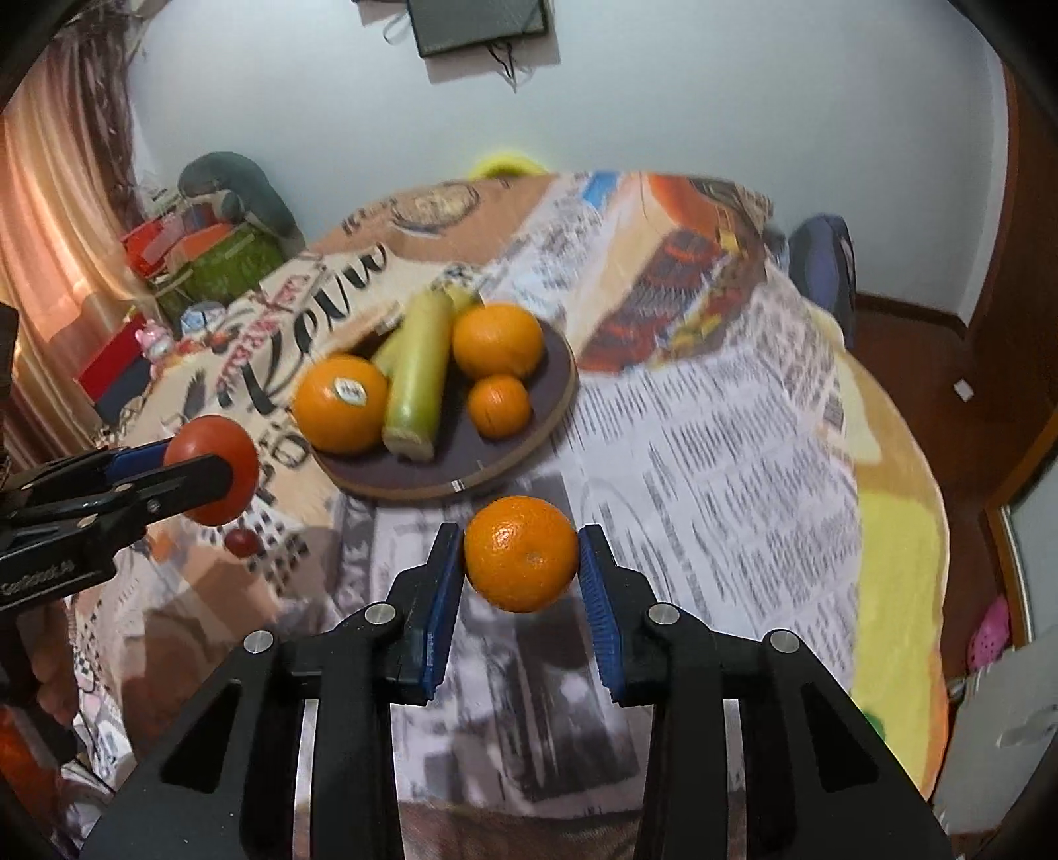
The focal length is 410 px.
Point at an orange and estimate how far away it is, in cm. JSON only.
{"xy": [520, 544], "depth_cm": 10.6}
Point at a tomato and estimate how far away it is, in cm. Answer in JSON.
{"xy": [211, 434], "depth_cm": 13.5}
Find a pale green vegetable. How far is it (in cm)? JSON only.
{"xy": [416, 386], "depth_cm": 23.8}
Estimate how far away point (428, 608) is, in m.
0.081
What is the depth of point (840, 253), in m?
0.881
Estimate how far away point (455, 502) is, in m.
0.229
